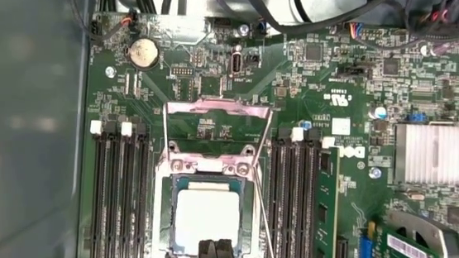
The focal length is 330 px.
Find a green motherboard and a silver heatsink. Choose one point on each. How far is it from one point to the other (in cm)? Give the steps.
Green motherboard: at (192, 89), depth ≈ 23.7 cm
Silver heatsink: at (427, 149), depth ≈ 22.7 cm
Gap in the image plane ≈ 17.0 cm
Depth gap = 23.7 - 22.7 = 1.0 cm
Straight-line distance = sqrt(gap in the image plane^2 + depth gap^2) = sqrt(17.0^2 + 1.0^2) = 17.0 cm
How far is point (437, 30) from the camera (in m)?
0.235
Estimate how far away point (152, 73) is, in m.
0.236
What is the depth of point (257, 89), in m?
0.238
